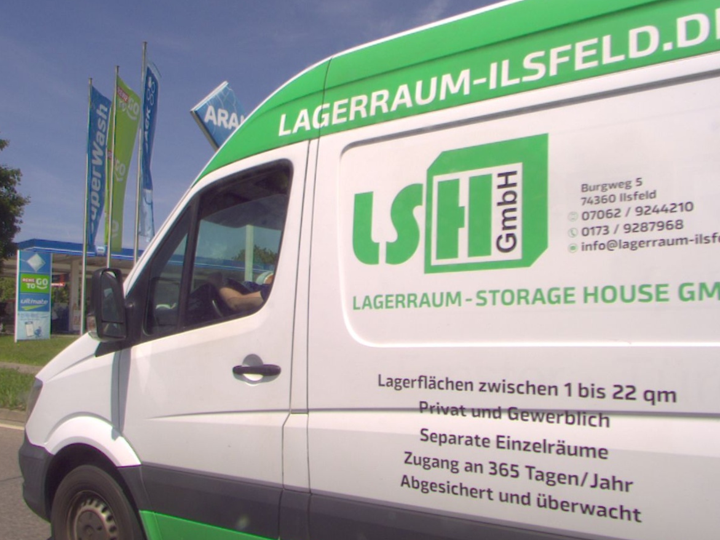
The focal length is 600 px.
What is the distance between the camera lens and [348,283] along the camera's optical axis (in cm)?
237

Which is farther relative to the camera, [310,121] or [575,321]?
[310,121]

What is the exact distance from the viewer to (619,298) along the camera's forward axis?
1.89 metres

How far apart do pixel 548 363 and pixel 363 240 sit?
82cm

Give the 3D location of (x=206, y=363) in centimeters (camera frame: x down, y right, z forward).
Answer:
(40, -68, 264)

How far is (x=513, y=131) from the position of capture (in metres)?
2.17

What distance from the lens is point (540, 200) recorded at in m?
2.08

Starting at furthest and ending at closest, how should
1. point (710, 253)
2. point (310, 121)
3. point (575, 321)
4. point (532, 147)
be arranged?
point (310, 121), point (532, 147), point (575, 321), point (710, 253)

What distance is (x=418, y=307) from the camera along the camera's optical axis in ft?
7.25

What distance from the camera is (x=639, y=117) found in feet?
6.47

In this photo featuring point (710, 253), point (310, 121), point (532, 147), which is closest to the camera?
point (710, 253)

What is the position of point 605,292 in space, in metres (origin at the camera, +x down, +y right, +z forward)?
(0.07, 0.77, 1.92)

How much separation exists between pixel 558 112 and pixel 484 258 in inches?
20.6

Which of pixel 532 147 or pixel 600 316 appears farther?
pixel 532 147

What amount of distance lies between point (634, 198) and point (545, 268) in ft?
1.09

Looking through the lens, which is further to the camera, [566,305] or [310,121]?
[310,121]

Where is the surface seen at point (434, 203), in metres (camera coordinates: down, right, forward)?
(-0.23, 0.27, 2.24)

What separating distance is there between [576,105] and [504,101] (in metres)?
0.25

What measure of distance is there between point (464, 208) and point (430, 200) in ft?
0.45

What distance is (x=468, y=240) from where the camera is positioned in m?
2.16

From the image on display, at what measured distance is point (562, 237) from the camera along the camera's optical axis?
2.01 metres

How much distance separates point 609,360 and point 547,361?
182 mm

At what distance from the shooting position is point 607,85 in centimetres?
201
